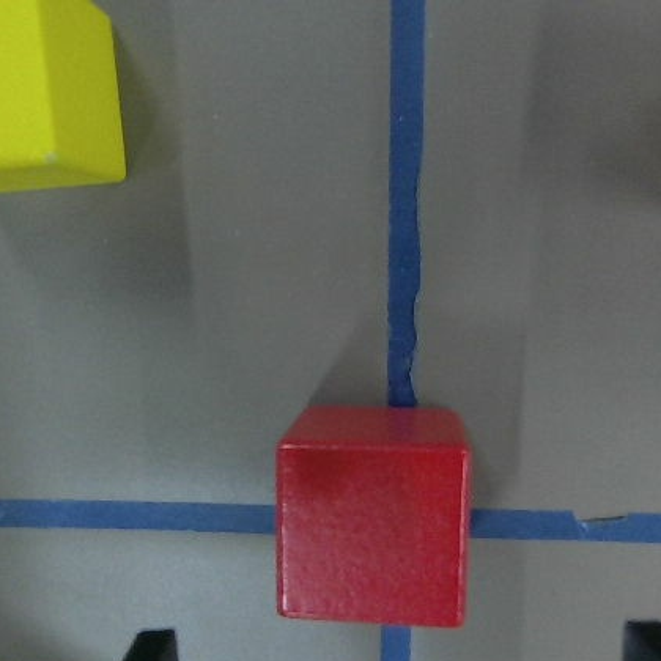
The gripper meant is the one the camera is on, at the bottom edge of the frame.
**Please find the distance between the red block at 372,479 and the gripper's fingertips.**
4.1 cm.

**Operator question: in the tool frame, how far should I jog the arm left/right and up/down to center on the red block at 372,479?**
Left by 0.4 cm and up by 2.9 cm.

